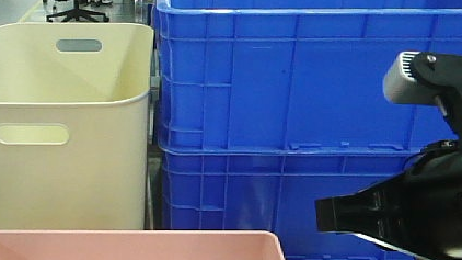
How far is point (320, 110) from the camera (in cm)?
59.6
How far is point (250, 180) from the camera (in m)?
0.64
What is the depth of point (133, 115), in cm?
58.6
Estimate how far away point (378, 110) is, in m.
0.60
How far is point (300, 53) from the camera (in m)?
0.57
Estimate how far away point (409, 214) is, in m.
0.33
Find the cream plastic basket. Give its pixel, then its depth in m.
(34, 130), 0.947 m
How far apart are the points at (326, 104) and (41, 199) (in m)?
0.34
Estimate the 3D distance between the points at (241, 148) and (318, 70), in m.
0.12
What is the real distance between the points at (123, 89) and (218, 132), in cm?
35.4
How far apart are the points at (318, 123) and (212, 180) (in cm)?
13.6
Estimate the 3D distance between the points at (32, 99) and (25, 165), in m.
0.35
